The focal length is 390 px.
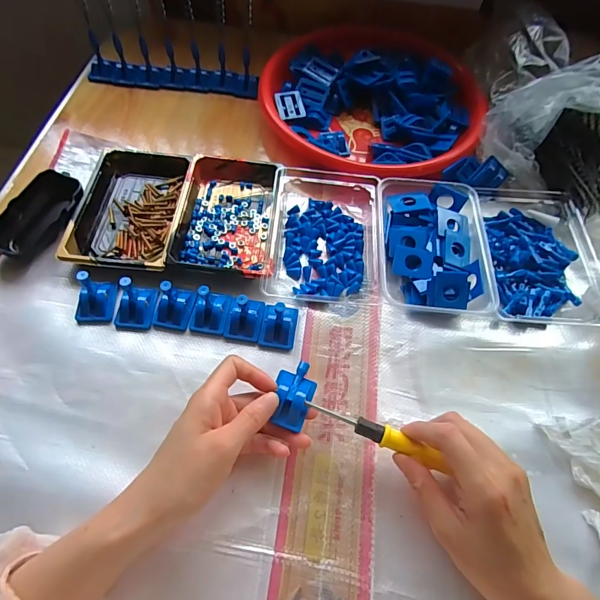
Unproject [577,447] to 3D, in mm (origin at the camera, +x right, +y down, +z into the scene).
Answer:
(236, 125, 333)

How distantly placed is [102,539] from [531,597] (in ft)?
0.897

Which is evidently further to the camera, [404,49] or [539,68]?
[404,49]

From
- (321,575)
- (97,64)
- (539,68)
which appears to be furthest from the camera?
(97,64)

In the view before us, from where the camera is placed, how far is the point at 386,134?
53.2cm

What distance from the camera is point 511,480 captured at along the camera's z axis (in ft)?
0.868

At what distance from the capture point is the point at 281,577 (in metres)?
0.290

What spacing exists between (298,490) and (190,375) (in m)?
0.138

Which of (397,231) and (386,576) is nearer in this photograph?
(386,576)

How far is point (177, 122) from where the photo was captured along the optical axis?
54.1 centimetres

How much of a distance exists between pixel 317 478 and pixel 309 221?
269 millimetres

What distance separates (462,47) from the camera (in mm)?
578

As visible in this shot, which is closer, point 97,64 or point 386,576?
point 386,576

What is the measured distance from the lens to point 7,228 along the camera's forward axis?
414 mm

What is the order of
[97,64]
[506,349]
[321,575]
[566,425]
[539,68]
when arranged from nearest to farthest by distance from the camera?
[321,575] < [566,425] < [506,349] < [539,68] < [97,64]

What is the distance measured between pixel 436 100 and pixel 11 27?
126.4 centimetres

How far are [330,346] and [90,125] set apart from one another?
432 mm

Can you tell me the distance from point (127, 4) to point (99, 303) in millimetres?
411

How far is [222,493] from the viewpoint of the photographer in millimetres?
314

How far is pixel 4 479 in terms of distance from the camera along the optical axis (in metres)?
0.307

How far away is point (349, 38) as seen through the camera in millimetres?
605

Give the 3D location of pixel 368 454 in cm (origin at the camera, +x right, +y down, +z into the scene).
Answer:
(5.9, 13.2, 33.4)

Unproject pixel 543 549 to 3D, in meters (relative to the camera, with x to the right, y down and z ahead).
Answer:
(0.166, 0.170, 0.267)
